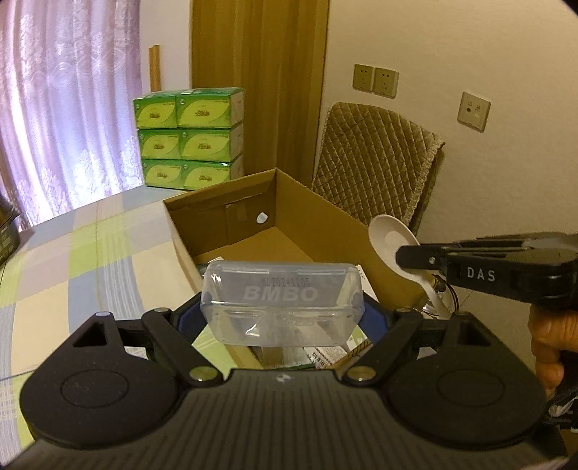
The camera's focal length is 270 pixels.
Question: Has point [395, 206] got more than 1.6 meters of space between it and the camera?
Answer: no

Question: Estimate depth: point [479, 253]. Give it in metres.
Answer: 0.124 meters

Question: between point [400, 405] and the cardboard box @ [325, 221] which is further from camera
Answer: the cardboard box @ [325, 221]

